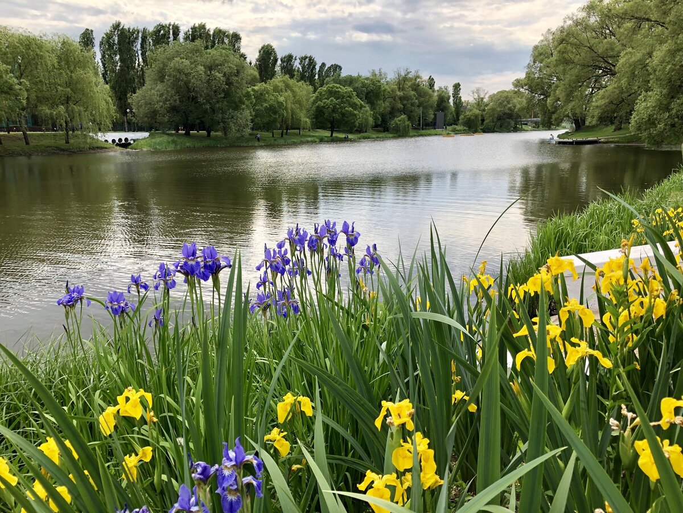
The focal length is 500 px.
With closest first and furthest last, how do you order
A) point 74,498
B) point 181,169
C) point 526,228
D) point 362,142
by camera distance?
point 74,498, point 526,228, point 181,169, point 362,142

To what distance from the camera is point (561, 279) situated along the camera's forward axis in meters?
1.62

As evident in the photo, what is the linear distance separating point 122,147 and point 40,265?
113 feet

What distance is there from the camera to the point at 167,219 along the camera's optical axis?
11.1 meters

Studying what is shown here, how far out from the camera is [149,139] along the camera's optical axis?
131ft

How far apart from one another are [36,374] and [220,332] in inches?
81.1

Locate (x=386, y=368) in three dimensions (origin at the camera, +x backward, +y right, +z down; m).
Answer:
(-1.90, 0.17, 0.42)

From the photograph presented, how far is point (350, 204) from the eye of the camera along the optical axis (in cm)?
1251

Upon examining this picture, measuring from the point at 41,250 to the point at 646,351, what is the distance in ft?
30.0

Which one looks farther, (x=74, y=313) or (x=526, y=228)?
(x=526, y=228)

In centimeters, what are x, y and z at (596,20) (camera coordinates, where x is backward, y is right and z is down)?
(-3841, 1949, -1805)

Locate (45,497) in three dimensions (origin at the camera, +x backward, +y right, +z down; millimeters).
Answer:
(-1041, -614, 499)

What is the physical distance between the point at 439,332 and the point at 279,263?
1625 millimetres

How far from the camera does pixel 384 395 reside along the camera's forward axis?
1.89 metres

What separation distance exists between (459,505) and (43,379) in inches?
91.7

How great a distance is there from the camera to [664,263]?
1159 mm

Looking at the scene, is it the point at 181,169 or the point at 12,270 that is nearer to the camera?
the point at 12,270

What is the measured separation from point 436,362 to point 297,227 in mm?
1931

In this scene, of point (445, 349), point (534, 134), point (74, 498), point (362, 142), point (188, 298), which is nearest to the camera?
point (74, 498)

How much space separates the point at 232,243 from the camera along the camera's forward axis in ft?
28.5

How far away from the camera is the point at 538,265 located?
16.9 feet

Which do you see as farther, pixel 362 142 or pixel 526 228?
pixel 362 142

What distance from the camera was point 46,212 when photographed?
11.9 meters
